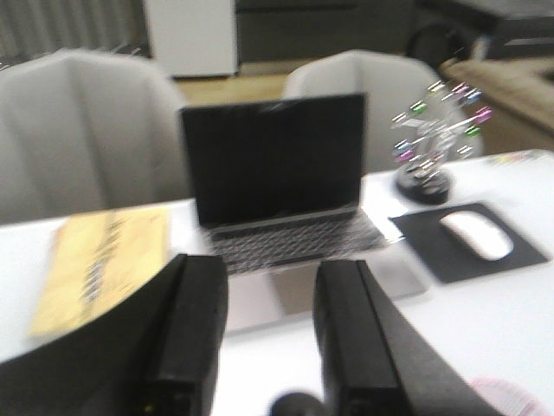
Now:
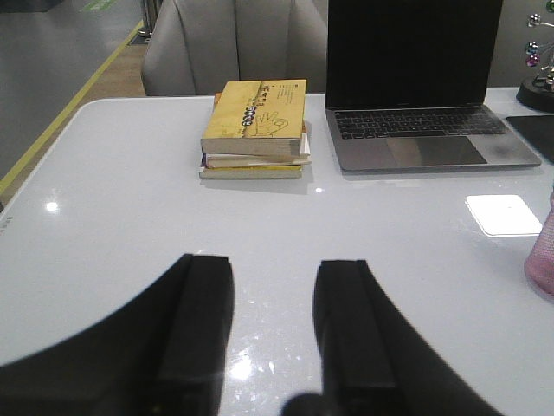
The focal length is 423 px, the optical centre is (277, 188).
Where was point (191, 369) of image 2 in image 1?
on the gripper
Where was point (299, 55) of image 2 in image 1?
[165, 140]
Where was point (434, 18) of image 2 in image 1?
[301, 128]
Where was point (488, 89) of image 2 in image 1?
[364, 179]
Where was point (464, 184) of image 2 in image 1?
hidden
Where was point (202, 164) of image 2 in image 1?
hidden
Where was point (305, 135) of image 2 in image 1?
hidden
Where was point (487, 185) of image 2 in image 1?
hidden
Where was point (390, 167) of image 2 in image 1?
[271, 323]
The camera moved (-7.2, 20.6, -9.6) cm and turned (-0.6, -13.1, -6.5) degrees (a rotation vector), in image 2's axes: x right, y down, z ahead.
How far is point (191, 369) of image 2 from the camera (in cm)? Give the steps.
Match in image 1: it moves with the camera, so can't triangulate
Depth by eye ≈ 7.6 cm
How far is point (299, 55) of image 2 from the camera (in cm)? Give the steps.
Match in image 1: (165, 140)
Lens distortion: small
With the camera's turn undone = (165, 140) rotated by (0.6, 13.1, 6.5) degrees = (270, 130)
Parallax in y = 130 − 55 = 75 px
Pixels from centre = 130 − 188 = -58 px
Depth = (focal length × move down − pixels from centre × move ahead) / parallax = (423 × 20.6 − (-58) × (-9.6)) / 75 = (8713.8 − 556.8) / 75 = 8157 / 75 = 108.8 cm
